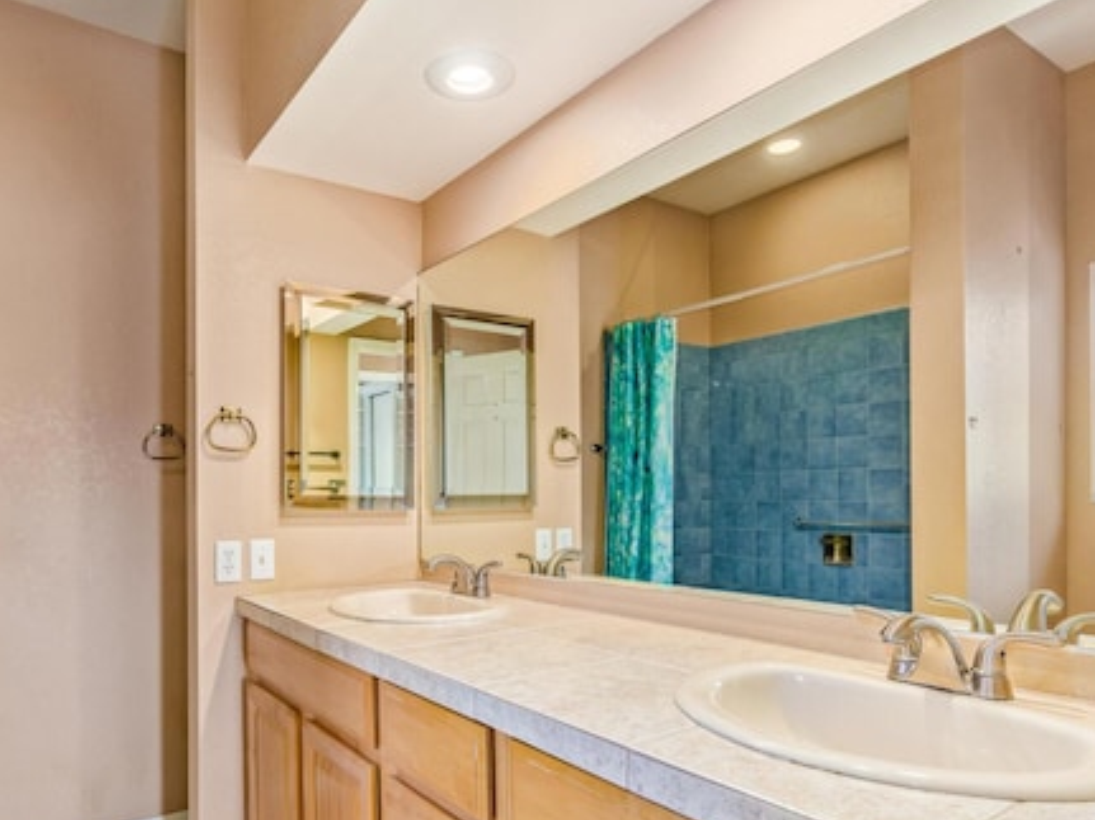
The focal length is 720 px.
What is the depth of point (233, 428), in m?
2.047
